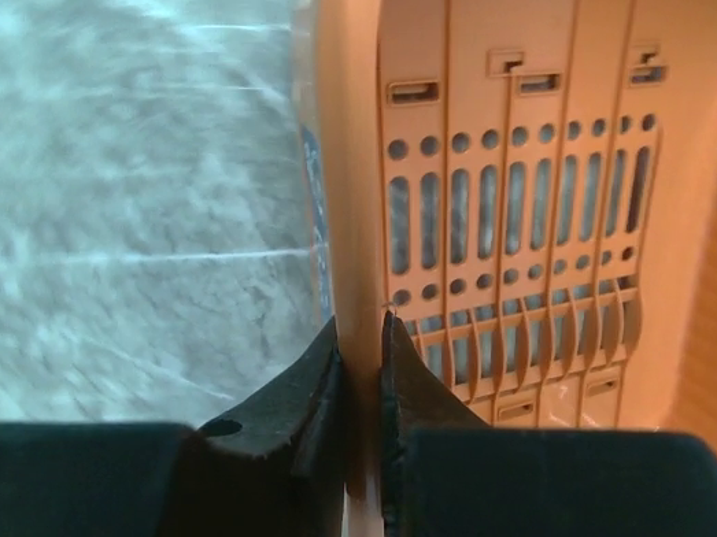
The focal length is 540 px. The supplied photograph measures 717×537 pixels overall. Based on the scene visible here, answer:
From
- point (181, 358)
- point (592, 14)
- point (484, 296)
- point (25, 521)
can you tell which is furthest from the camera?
point (181, 358)

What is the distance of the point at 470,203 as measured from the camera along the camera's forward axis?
233mm

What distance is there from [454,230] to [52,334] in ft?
0.636

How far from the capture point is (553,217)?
0.247 m

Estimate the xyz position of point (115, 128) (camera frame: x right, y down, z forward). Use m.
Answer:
(-0.104, -0.061, 0.235)

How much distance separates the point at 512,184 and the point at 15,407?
0.258m

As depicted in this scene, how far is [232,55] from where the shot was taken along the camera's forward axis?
237 millimetres

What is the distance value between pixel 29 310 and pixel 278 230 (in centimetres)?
11.9

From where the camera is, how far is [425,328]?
246 millimetres

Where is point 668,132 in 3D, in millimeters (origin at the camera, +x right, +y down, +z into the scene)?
(149, -66, 250)

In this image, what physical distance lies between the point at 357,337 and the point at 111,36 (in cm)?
18.5

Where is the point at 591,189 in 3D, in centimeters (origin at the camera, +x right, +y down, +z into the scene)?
(11.0, -3.7, 24.7)

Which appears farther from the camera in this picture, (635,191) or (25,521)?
(635,191)

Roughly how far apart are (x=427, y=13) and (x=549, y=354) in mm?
171

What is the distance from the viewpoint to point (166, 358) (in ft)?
0.920

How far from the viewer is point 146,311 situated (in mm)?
269

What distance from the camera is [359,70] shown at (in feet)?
0.309

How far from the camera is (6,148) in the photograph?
0.746 feet

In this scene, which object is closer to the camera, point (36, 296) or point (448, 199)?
point (448, 199)

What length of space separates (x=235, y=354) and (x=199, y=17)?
0.537 feet

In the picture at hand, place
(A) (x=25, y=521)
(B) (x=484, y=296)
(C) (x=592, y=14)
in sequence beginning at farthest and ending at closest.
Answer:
(B) (x=484, y=296)
(C) (x=592, y=14)
(A) (x=25, y=521)

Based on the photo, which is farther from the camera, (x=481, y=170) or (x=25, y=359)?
(x=25, y=359)

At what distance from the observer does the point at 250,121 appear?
249 millimetres
